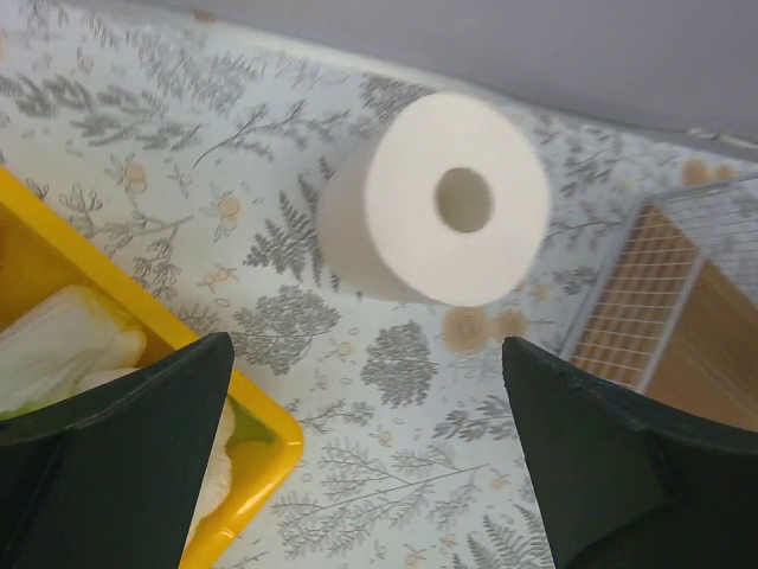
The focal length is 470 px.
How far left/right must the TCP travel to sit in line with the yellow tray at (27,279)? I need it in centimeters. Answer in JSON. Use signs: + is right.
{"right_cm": -19.0}
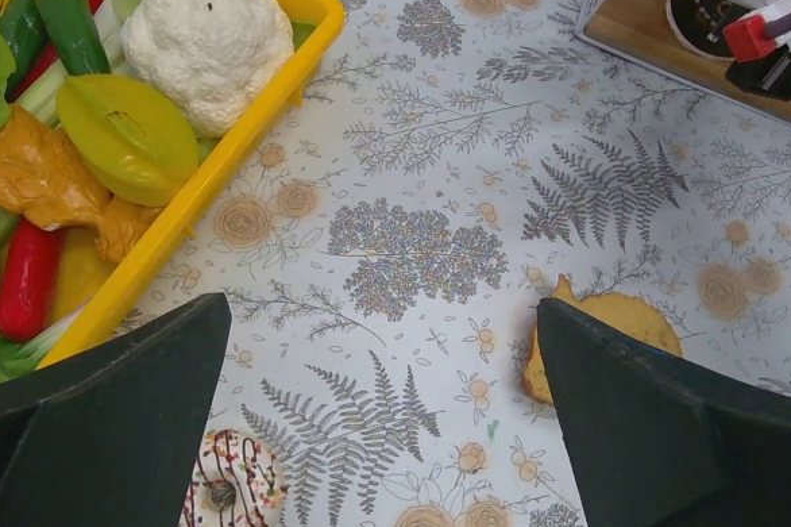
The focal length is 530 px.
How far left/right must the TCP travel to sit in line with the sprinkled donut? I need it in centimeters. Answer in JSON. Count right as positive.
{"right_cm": -8.2}
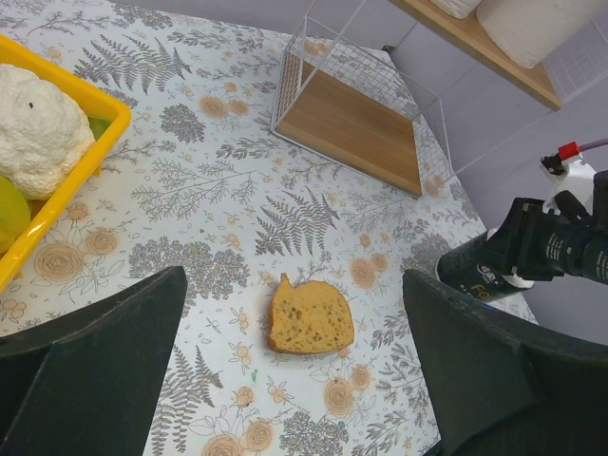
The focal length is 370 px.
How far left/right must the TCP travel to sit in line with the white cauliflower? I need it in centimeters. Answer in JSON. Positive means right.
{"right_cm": -20.6}
